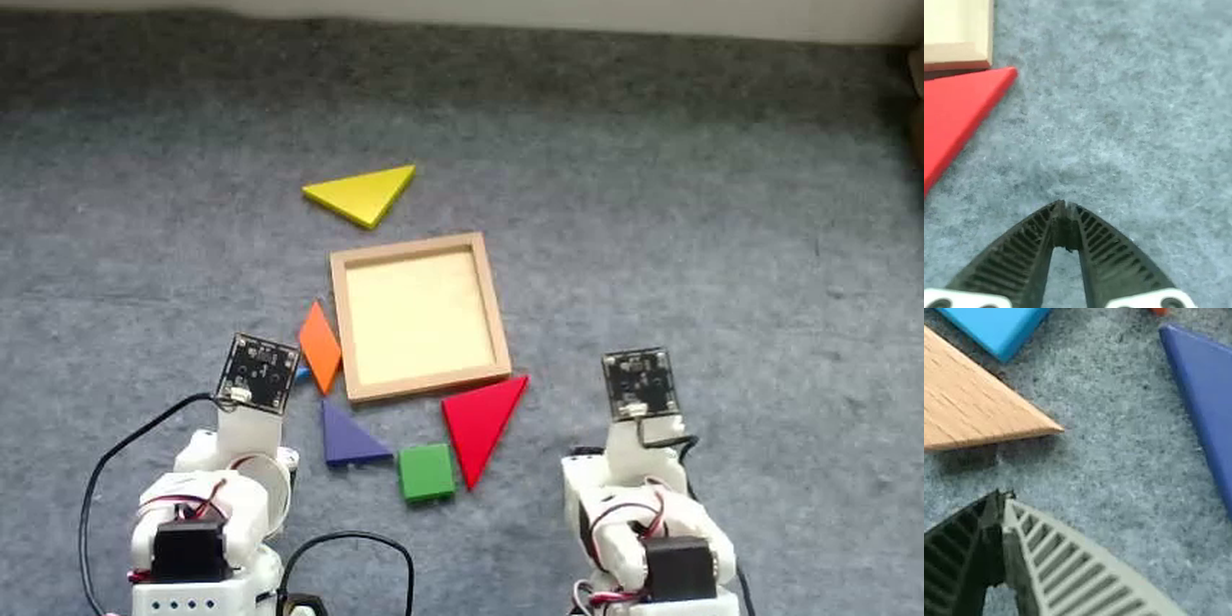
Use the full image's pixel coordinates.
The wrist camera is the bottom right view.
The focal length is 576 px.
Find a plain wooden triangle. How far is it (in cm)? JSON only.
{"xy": [960, 391], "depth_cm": 13.3}
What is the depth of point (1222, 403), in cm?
12.4
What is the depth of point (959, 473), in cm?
14.2
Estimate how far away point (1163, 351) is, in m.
0.137
